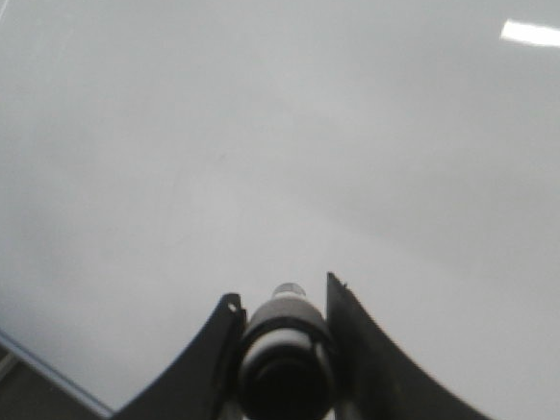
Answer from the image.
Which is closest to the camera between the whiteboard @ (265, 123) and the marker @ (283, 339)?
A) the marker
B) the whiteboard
A
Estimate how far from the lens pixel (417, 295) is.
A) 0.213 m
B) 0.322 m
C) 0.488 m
B
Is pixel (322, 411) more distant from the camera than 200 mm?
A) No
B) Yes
A
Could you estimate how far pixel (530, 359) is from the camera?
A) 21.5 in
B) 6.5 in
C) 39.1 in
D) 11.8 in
D
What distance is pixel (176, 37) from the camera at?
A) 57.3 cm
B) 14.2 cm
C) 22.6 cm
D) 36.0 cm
D
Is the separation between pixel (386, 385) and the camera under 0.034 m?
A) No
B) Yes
A
